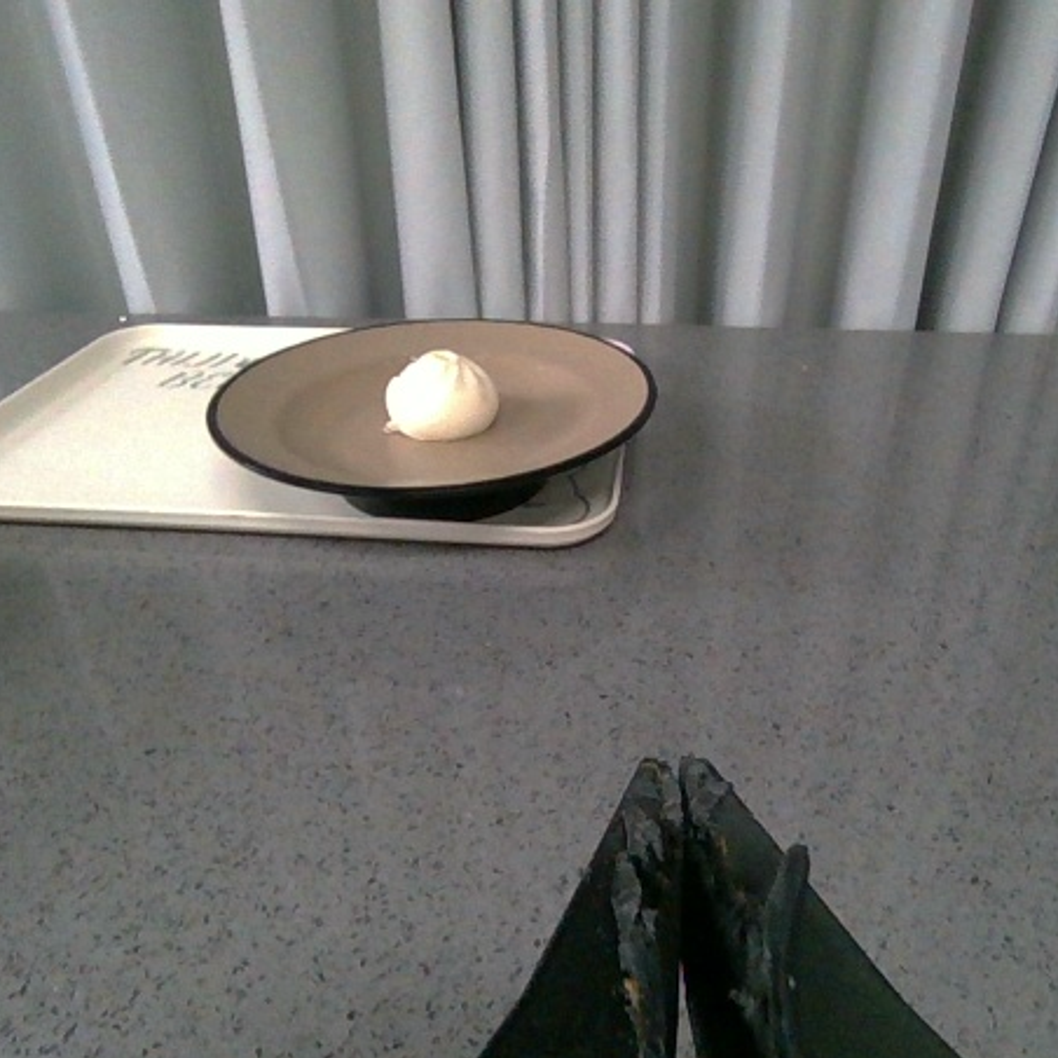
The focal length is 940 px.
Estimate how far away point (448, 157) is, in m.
0.669
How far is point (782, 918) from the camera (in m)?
0.072
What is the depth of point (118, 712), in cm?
34.8
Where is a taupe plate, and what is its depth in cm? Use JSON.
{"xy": [303, 415], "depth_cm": 49.3}
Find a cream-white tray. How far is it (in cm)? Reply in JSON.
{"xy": [99, 443], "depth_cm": 54.2}
